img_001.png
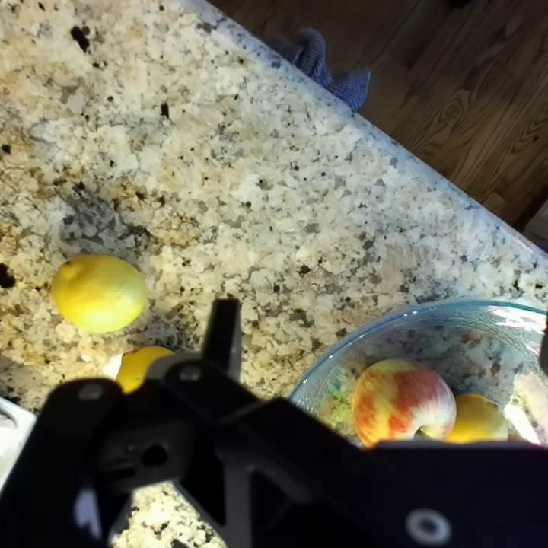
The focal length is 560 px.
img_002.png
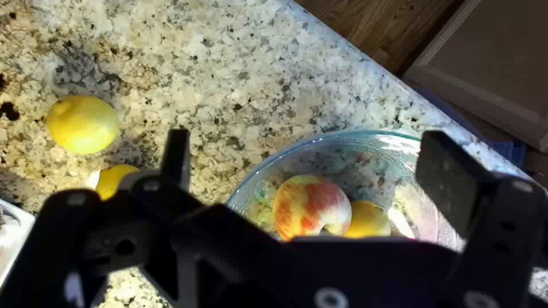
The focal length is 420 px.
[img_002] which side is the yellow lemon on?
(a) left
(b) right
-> (a)
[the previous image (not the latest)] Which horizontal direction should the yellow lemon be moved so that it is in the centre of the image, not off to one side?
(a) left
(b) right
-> (b)
